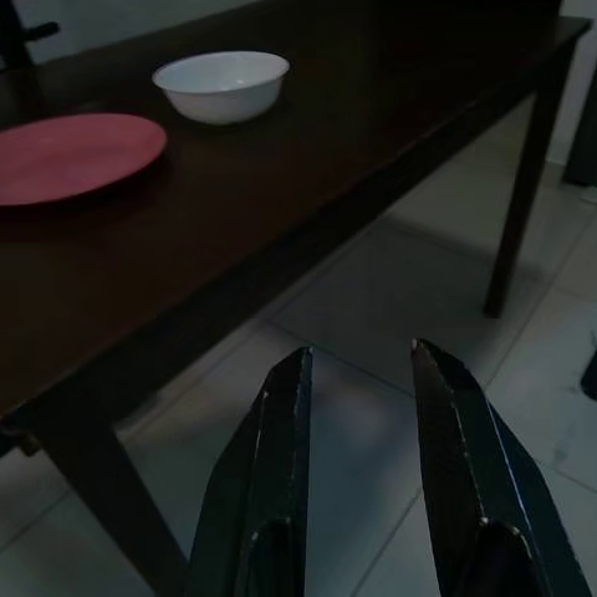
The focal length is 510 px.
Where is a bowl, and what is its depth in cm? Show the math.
Pixel: (229, 96)
Opposite edges: (165, 93), (281, 83)
Size in the image = sqrt((281 - 165)**2 + (93 - 83)**2) = 116 px
Actual size ~ 11.8 cm
Depth = focal length * actual size / size in the image = 510 * 11.8 / 116 = 51.9 cm
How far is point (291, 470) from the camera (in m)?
0.072
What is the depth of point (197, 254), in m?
0.357
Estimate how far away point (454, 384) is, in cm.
8.1
